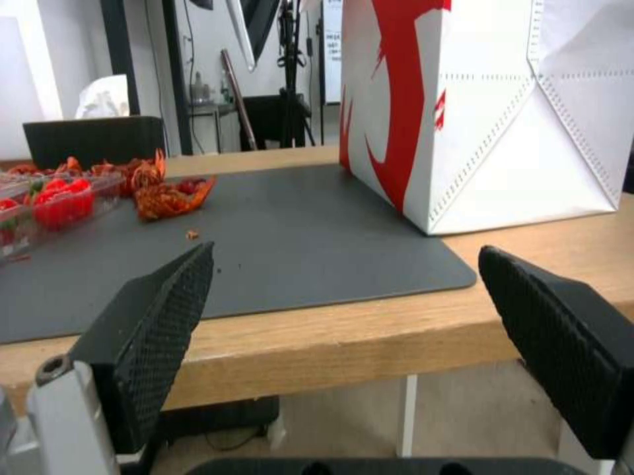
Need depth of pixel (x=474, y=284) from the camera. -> 0.206 meters.
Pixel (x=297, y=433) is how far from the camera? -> 1.188 meters.
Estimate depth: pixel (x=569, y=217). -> 0.292 meters.
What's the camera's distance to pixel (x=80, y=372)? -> 0.065 meters.
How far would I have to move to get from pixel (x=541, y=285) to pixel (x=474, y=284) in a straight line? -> 0.123 meters.
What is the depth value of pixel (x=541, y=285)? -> 0.089 meters.
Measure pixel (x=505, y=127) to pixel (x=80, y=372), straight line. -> 0.298 meters.
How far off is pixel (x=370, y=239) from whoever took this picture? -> 0.275 meters.
